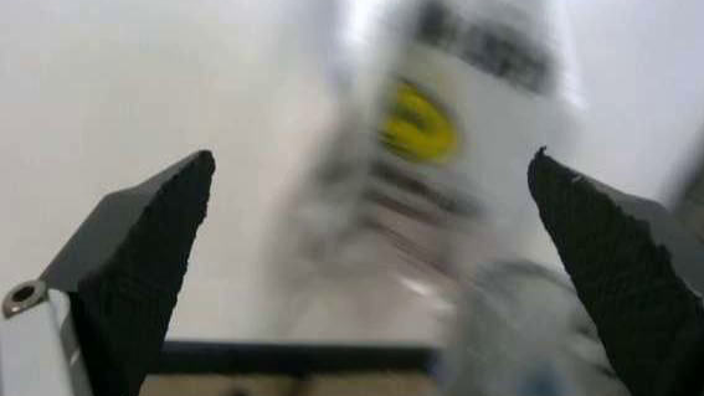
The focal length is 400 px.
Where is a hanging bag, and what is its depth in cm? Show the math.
Location: (438, 127)
Edge pixels: (314, 96), (574, 120)
Size in pixels = sqrt((574 - 314)**2 + (120 - 96)**2) = 261 px
Real size ~ 27.3 cm
Distance from the camera = focal length * real size / size in pixels = 400 * 27.3 / 261 = 41.8 cm
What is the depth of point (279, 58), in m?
0.411
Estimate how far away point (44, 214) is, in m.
0.433
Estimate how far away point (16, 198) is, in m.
0.419
